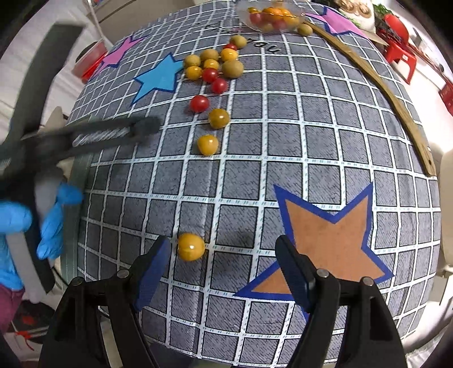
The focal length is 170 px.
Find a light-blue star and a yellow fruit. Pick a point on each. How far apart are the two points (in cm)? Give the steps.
Light-blue star: pixel (161, 78), depth ≈ 22.7 cm
Yellow fruit: pixel (191, 245), depth ≈ 13.9 cm
Offset across the image ≈ 24.2 cm
Depth offset = 22.7 − 13.9 = 8.8 cm
Distance = √(offset across the image² + depth offset²) = √(24.2² + 8.8²) = 25.8 cm
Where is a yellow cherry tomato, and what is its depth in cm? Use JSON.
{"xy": [194, 72], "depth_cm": 19.2}
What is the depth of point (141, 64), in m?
0.260
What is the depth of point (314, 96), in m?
0.160
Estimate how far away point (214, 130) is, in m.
0.179
